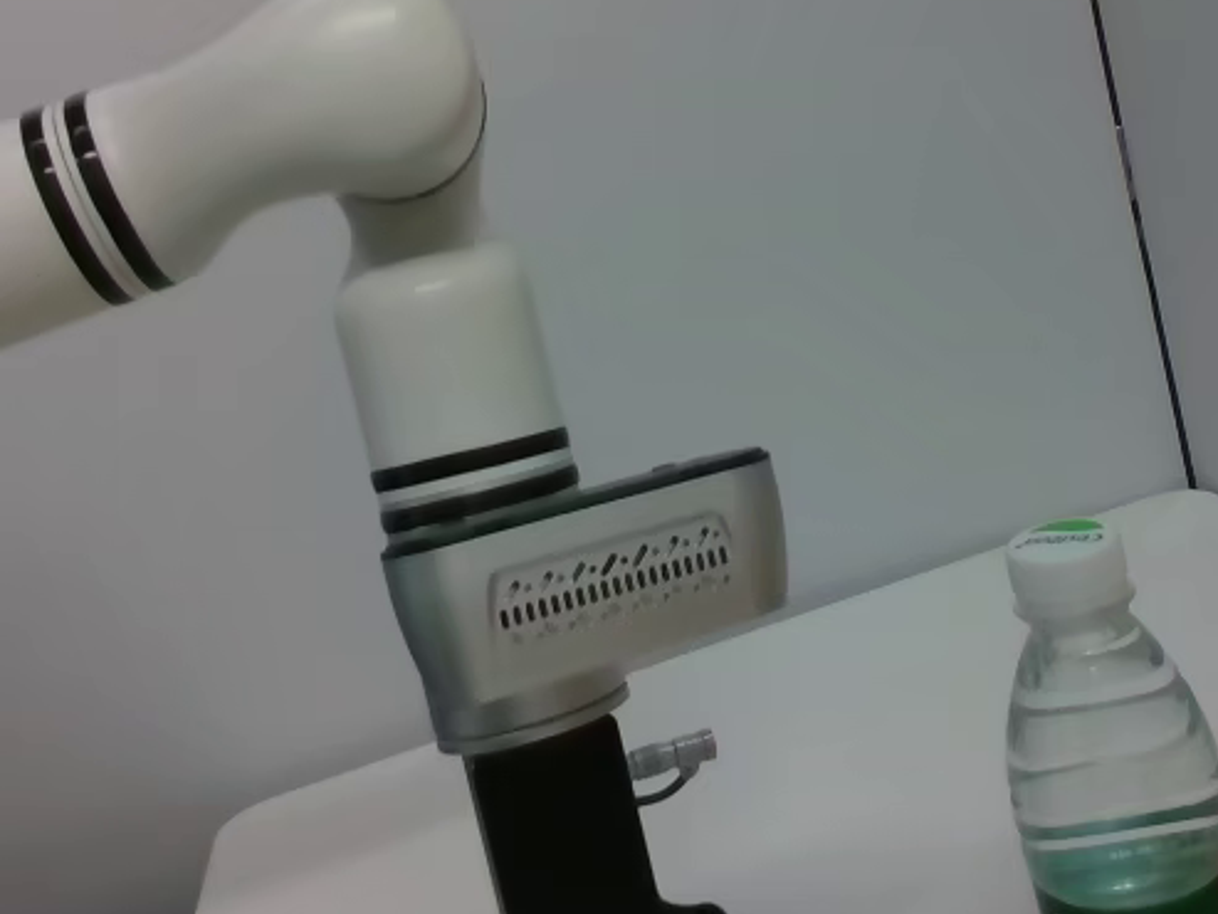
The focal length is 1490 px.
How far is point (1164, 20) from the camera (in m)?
0.795
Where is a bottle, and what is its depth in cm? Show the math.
Location: (1110, 776)
Opposite edges: (1006, 761), (1206, 725)
Span in pixels = √((1206 - 1006)² + (761 - 725)²) = 203 px
Physical span ≈ 5.7 cm
Depth = focal length · physical span / span in pixels = 1490 · 5.7 / 203 = 41.8 cm
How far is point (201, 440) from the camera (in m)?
0.782
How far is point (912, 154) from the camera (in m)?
0.850
